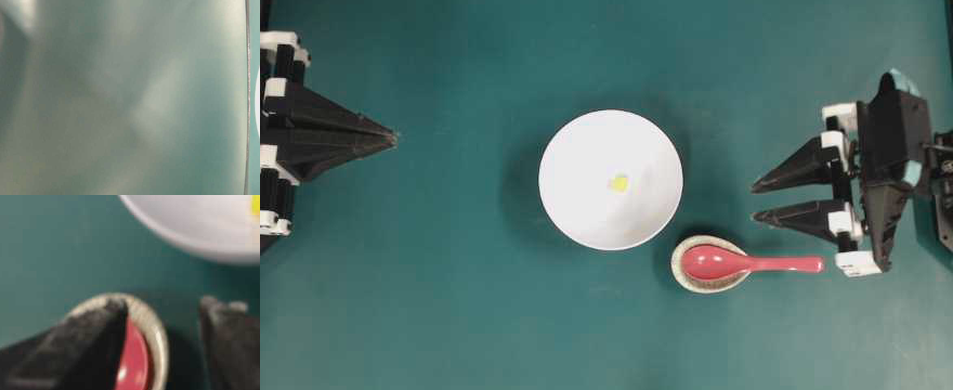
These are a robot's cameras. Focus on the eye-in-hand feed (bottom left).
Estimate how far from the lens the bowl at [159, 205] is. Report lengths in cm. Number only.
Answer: 32
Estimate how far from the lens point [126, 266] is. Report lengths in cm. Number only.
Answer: 35
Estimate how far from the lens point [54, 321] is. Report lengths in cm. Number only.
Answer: 34
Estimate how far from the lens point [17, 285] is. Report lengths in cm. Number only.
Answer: 36
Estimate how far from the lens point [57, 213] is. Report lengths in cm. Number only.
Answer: 39
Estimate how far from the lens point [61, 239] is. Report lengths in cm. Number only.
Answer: 38
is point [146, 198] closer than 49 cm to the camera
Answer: Yes
